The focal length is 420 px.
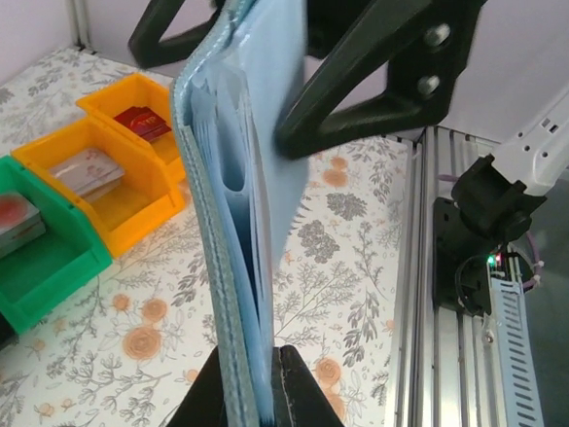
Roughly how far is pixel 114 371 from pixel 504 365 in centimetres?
43.5

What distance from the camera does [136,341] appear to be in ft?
1.43

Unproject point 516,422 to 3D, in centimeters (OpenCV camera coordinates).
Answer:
(24.3, 22.0, 45.9)

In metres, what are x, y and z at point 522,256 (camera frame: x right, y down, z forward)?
(0.339, 0.061, 0.629)

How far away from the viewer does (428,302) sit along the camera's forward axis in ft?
1.80

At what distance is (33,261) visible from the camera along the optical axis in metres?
0.47

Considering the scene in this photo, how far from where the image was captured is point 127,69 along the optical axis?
0.78 metres

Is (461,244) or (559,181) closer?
(461,244)

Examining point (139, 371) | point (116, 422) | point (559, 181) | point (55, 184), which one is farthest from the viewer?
point (559, 181)

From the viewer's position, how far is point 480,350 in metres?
0.51

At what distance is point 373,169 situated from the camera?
71.2 centimetres

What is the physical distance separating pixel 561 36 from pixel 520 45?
0.05 m

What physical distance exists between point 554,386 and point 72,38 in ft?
3.24

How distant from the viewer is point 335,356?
1.552 ft

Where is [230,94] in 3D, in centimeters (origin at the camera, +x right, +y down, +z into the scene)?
(-1.1, -2.4, 8.5)

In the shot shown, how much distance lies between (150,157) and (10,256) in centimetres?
20.3

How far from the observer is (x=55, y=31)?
2.559 ft

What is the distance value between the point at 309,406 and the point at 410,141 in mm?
795

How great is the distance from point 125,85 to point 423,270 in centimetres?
50.9

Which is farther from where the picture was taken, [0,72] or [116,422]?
[0,72]

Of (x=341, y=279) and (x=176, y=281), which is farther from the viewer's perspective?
(x=341, y=279)

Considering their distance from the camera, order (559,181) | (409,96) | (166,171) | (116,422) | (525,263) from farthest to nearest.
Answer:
1. (559,181)
2. (525,263)
3. (166,171)
4. (116,422)
5. (409,96)

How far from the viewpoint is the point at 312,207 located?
0.63 m
